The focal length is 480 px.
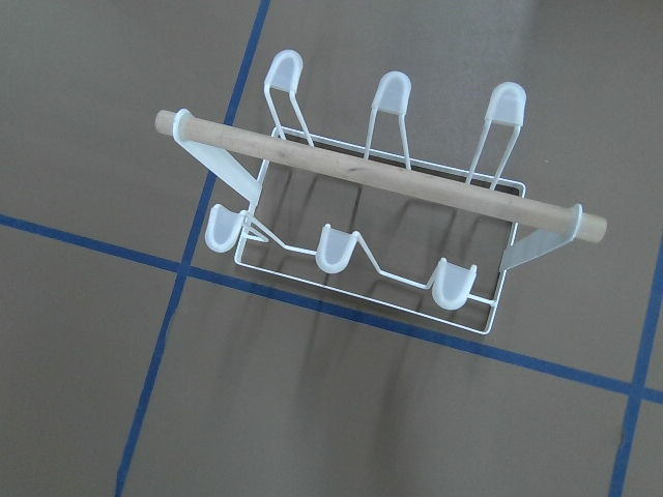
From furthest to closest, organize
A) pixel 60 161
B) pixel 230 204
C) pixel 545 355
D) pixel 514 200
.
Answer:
pixel 60 161, pixel 230 204, pixel 545 355, pixel 514 200

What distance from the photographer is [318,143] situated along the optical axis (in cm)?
43.9

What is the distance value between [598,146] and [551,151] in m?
0.038

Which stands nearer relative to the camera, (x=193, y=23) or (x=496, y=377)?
(x=496, y=377)

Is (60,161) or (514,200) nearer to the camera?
(514,200)

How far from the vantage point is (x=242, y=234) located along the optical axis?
42.7cm

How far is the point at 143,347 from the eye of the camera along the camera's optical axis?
0.438 meters

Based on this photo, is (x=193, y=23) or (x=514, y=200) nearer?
(x=514, y=200)

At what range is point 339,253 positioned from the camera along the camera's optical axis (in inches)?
10.49

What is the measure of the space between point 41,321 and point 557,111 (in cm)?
51.0

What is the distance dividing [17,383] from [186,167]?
25.9cm

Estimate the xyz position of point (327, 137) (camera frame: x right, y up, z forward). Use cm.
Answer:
(-0.4, 10.1, 43.9)

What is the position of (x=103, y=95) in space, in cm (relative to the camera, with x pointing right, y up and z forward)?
(-22.9, 15.1, 47.8)

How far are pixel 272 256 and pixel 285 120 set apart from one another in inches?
5.06

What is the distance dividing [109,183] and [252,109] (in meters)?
0.157

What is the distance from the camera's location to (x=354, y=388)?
1.343 feet

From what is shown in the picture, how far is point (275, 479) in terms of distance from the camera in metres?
0.408

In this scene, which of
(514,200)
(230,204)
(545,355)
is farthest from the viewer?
(230,204)

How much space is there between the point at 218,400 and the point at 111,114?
11.65 inches

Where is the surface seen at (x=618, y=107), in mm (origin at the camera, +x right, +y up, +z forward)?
(246, 120, 411)

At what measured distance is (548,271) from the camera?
401 mm

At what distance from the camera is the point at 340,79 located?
1.465 ft

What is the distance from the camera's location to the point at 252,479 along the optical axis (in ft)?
1.347
